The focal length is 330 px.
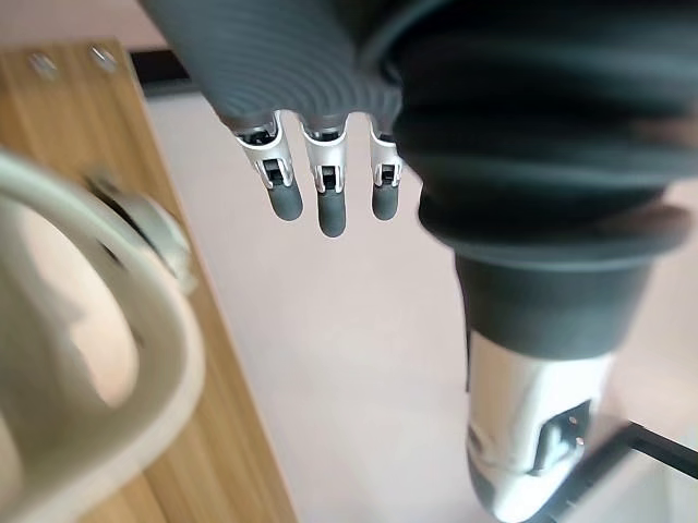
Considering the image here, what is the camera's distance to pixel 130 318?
136 mm

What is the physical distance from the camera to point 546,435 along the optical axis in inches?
2.48

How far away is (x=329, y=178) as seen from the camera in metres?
0.148

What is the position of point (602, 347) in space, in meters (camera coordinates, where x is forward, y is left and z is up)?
(0.052, -0.038, -0.012)

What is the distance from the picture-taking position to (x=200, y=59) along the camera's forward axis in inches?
2.47

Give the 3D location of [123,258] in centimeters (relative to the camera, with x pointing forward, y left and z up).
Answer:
(12.6, 9.1, 0.5)

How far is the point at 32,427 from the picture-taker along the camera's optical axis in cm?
12.6

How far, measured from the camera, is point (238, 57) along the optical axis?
6.2 cm

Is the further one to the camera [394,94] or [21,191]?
[21,191]

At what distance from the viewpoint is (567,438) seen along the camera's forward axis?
2.54 inches

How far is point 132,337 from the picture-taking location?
5.40 inches

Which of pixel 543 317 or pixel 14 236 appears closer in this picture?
pixel 543 317

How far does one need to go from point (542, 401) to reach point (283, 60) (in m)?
0.078

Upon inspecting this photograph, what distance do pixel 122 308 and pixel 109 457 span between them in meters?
0.057

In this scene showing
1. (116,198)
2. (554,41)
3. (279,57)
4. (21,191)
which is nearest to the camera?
(554,41)

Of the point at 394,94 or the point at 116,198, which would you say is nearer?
the point at 394,94

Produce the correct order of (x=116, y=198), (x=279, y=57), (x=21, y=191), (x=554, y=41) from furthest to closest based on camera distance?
(x=116, y=198), (x=21, y=191), (x=279, y=57), (x=554, y=41)

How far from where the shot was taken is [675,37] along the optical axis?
1.43 inches

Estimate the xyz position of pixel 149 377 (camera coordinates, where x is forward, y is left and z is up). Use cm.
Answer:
(13.6, 8.7, -4.4)

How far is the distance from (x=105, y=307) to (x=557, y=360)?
15.9 cm

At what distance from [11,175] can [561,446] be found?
0.179m

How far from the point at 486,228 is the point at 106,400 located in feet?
0.530

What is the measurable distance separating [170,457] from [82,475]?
6.7 centimetres
